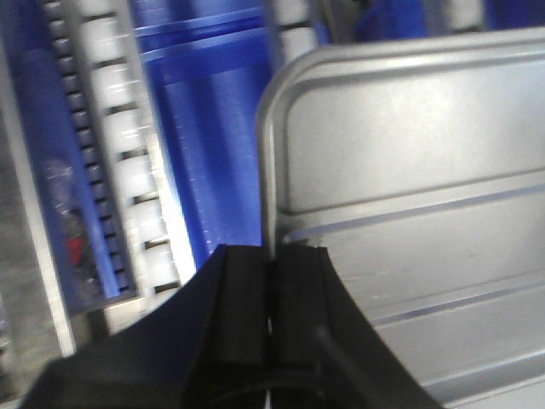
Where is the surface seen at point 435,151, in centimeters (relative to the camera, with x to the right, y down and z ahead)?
(5.6, -1.1, 13.6)

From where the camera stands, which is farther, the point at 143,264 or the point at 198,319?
the point at 143,264

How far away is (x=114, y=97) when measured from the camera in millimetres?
303

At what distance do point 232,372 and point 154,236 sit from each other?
23.1cm

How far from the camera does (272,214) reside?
4.67 inches

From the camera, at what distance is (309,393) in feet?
0.237

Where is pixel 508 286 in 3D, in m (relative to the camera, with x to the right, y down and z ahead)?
(0.091, 0.038, 0.157)

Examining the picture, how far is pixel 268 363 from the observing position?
0.078 meters

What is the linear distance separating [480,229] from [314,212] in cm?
6.2

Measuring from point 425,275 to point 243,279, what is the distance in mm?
79

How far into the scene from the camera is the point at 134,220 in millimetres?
291

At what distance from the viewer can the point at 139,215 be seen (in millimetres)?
293

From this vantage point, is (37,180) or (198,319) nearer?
(198,319)

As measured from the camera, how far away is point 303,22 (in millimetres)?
330

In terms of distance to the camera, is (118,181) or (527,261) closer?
(527,261)

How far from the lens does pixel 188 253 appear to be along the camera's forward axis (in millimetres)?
278

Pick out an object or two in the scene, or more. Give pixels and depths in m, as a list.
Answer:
- tray (410, 169): 0.136 m

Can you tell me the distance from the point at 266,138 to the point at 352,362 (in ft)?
0.210
